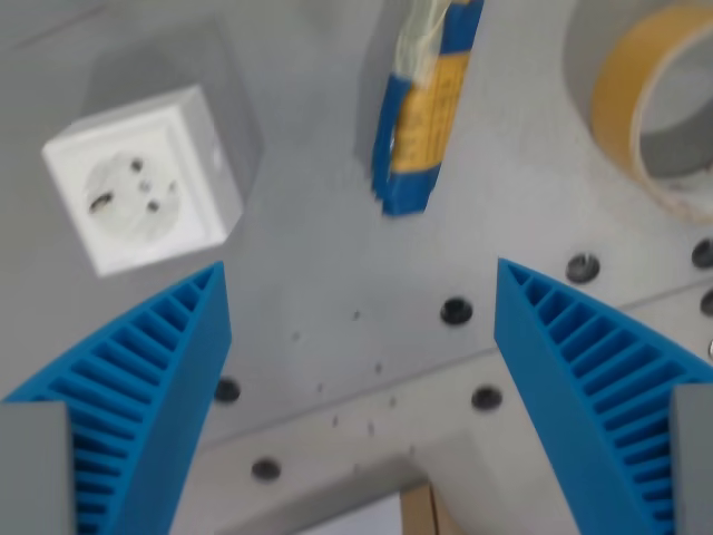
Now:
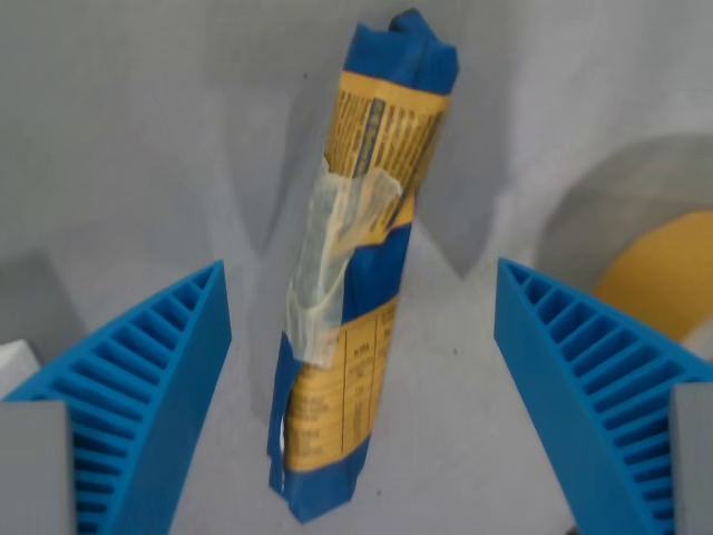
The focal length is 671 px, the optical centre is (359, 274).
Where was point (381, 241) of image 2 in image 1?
[466, 3]
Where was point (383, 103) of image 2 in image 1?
out of view
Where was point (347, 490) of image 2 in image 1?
[423, 201]
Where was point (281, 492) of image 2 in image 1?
[383, 193]
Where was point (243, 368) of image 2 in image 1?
[349, 118]
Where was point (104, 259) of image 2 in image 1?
[259, 22]
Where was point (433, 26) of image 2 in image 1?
out of view
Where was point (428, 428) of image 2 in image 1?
[478, 174]
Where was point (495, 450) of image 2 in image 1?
[524, 194]
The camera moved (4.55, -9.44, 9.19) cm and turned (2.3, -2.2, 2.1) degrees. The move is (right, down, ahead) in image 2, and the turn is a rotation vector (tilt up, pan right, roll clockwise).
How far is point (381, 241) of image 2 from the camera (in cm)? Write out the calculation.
In image 1: (466, 3)
Lens distortion: small
Corrected for the turn = (466, 3) rotated by (-2.3, 2.2, -2.1) degrees = (481, 28)
Disparity in y = 28 − 241 = -213 px
Pixels from centre = 28 − 274 = -246 px
Depth = (focal length × move down − pixels from centre × move ahead) ÷ disparity = (671 × (-9.44) − (-246) × 9.19) ÷ (-213) = (-6334.24 − (-2260.74)) ÷ (-213) = -4073.5 ÷ (-213) = 19.1 cm
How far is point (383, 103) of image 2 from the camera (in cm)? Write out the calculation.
In image 1: out of view, so can't triangulate
Depth ≈ 16.3 cm
